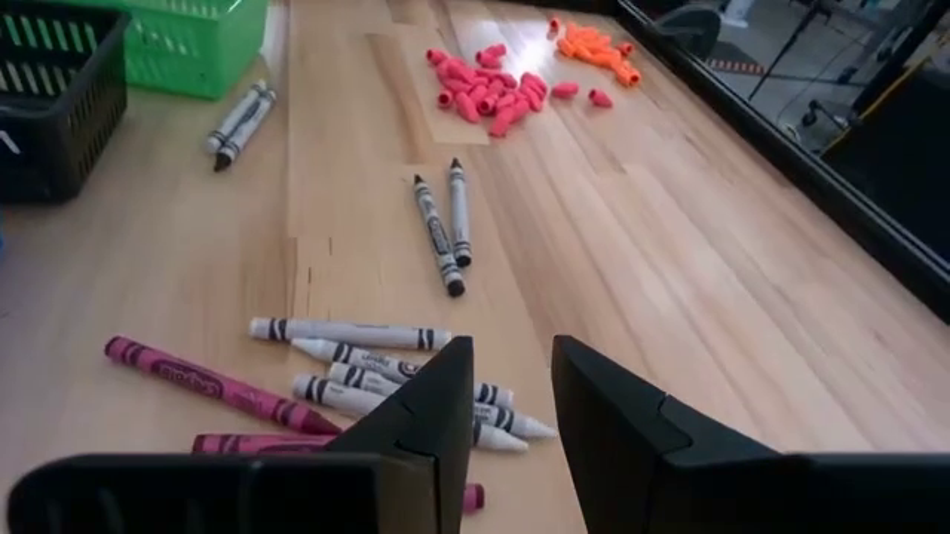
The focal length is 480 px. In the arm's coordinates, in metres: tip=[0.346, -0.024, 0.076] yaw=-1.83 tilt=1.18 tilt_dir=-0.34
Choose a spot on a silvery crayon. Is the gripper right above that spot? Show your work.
Silvery crayon: at (456, 172)
Spot straight below the gripper: (454, 499)
Error right in the picture ≈ -0.007 m
Error up in the picture ≈ 0.185 m
Picture right, in the arm's axes = (cos(yaw), sin(yaw)) = (cos(-1.83), sin(-1.83)) = (-0.256, -0.967)
Picture up, in the arm's axes = (-sin(yaw), cos(yaw)) = (0.967, -0.256)
Move = error right · picture right + error up · picture up = -0.007 · (-0.256, -0.967) + 0.185 · (0.967, -0.256) = (0.181, -0.041) m
Goal = tip + move = (0.346, -0.024) + (0.181, -0.041) = (0.527, -0.065) m
Distance to move = √(0.181² + (-0.041)²) = 0.186 m
Lined up (within 0.02 m)? 0.186 ≥ 0.02, so no
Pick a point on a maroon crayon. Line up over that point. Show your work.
Maroon crayon: at (259, 402)
Spot straight below the gripper: (454, 499)
Error right in the picture ≈ -0.073 m
Error up in the picture ≈ 0.024 m
Picture right, in the arm's axes = (cos(yaw), sin(yaw)) = (cos(-1.83), sin(-1.83)) = (-0.256, -0.967)
Picture up, in the arm's axes = (-sin(yaw), cos(yaw)) = (0.967, -0.256)
Move = error right · picture right + error up · picture up = -0.073 · (-0.256, -0.967) + 0.024 · (0.967, -0.256) = (0.042, 0.064) m
Goal = tip + move = (0.346, -0.024) + (0.042, 0.064) = (0.388, 0.040) m
Distance to move = √(0.042² + 0.064²) = 0.077 m
Already lined up (within 0.02 m)? 0.077 ≥ 0.02, so no
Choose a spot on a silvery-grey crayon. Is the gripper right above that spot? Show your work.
Silvery-grey crayon: at (447, 264)
Spot straight below the gripper: (454, 499)
Error right in the picture ≈ -0.009 m
Error up in the picture ≈ 0.107 m
Picture right, in the arm's axes = (cos(yaw), sin(yaw)) = (cos(-1.83), sin(-1.83)) = (-0.256, -0.967)
Picture up, in the arm's axes = (-sin(yaw), cos(yaw)) = (0.967, -0.256)
Move = error right · picture right + error up · picture up = -0.009 · (-0.256, -0.967) + 0.107 · (0.967, -0.256) = (0.106, -0.019) m
Goal = tip + move = (0.346, -0.024) + (0.106, -0.019) = (0.452, -0.043) m
Distance to move = √(0.106² + (-0.019)²) = 0.108 m
Lined up (within 0.02 m)? 0.108 ≥ 0.02, so no
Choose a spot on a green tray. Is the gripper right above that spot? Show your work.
Green tray: at (193, 37)
Spot straight below the gripper: (454, 499)
Error right in the picture ≈ -0.168 m
Error up in the picture ≈ 0.222 m
Picture right, in the arm's axes = (cos(yaw), sin(yaw)) = (cos(-1.83), sin(-1.83)) = (-0.256, -0.967)
Picture up, in the arm's axes = (-sin(yaw), cos(yaw)) = (0.967, -0.256)
Move = error right · picture right + error up · picture up = -0.168 · (-0.256, -0.967) + 0.222 · (0.967, -0.256) = (0.258, 0.106) m
Goal = tip + move = (0.346, -0.024) + (0.258, 0.106) = (0.604, 0.082) m
Distance to move = √(0.258² + 0.106²) = 0.279 m
Lined up (within 0.02 m)? 0.279 ≥ 0.02, so no
